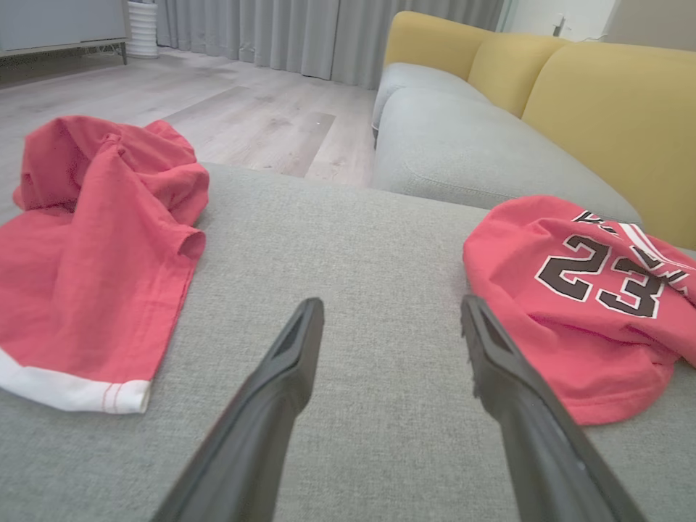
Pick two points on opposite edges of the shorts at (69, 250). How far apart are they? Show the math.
True span ≈ 12.3 cm
Endpoints: (2, 226), (186, 293)
Span in pixels = √((186 - 2)² + (293 - 226)²) = 196 px
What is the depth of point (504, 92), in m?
1.78
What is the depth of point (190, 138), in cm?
150.0
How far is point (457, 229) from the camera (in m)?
0.40
